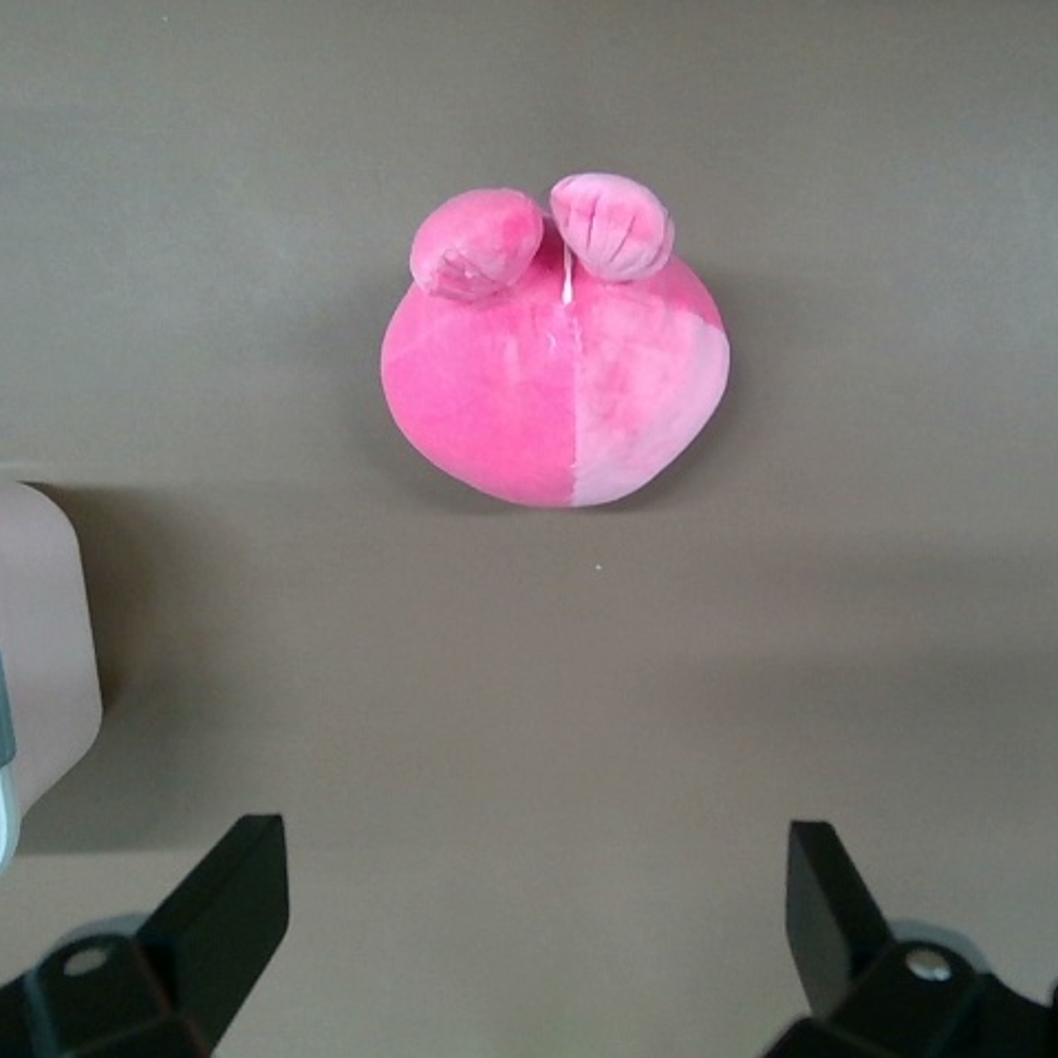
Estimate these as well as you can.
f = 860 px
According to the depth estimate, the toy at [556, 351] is sixteen inches from the camera.
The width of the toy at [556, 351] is seven inches.
